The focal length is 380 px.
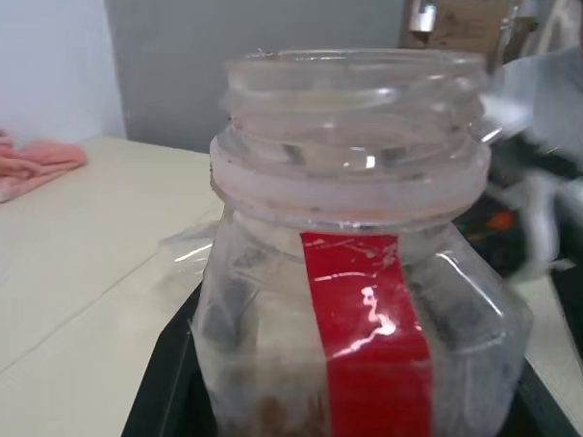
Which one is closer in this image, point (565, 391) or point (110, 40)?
point (565, 391)

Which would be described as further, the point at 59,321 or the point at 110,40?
the point at 110,40

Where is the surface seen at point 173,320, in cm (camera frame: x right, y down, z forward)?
(-2.3, 2.0, 7.3)

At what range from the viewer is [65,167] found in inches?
22.62

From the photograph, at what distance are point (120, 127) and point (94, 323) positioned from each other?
2.030 ft

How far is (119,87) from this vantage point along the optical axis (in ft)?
2.543

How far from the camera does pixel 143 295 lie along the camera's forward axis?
329mm

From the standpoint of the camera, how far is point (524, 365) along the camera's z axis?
0.216ft

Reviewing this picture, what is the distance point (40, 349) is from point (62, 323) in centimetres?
2.8

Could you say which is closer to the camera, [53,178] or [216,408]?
[216,408]

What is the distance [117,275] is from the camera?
1.156ft

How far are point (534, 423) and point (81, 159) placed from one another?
0.670 metres

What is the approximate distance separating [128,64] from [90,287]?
1.869 ft

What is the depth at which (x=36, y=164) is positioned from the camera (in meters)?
0.531

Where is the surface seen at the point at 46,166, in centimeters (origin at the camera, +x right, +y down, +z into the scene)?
(-36.1, -7.7, 55.0)

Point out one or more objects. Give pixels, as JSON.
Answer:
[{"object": "red label strip", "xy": [369, 347]}]

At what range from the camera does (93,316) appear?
0.304 meters

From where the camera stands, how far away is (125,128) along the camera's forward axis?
2.659 feet
